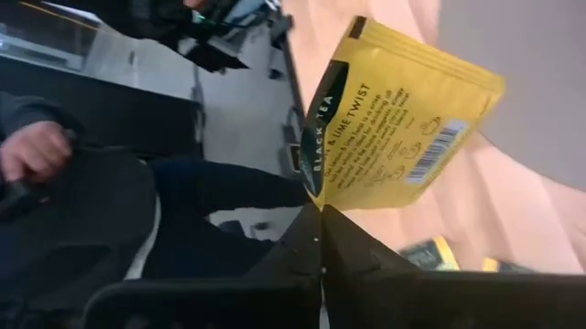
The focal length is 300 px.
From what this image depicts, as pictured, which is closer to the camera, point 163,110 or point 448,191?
point 448,191

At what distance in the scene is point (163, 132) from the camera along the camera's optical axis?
231.5 cm

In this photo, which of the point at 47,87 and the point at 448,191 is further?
the point at 47,87

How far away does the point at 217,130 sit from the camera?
2369 mm

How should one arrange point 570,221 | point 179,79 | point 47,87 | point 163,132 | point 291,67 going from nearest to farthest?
1. point 570,221
2. point 291,67
3. point 47,87
4. point 163,132
5. point 179,79

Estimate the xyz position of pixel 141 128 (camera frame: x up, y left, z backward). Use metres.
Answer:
(0.288, 1.104, -2.194)

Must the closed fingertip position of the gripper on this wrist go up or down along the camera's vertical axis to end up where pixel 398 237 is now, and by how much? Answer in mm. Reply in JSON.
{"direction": "down", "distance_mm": 64}

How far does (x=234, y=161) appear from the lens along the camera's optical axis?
2146mm

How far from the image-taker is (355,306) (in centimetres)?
6.4

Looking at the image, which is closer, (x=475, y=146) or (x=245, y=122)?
(x=475, y=146)

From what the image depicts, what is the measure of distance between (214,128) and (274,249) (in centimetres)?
244.2

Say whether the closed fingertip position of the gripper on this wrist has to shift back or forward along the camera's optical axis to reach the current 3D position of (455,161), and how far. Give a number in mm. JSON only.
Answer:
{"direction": "forward", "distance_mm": 200}

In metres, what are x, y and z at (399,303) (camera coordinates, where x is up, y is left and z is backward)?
(-0.021, -0.017, -0.045)

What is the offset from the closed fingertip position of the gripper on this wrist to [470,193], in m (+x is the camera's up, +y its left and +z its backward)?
(-0.008, -0.170, -0.188)

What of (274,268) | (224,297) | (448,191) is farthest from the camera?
(448,191)

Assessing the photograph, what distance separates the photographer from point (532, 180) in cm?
26.2

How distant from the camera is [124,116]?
2122mm

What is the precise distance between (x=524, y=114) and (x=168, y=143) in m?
2.367

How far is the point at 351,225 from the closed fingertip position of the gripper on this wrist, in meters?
0.025

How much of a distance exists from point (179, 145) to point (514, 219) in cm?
239.5

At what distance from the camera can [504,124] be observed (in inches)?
10.95

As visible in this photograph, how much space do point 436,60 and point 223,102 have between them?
7.725ft

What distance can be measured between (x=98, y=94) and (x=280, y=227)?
1556 millimetres

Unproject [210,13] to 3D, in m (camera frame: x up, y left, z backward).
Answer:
(0.369, 0.192, -0.707)

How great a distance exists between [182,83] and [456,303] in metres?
3.255

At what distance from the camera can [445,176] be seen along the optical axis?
1.035 ft

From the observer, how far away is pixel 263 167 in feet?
6.204
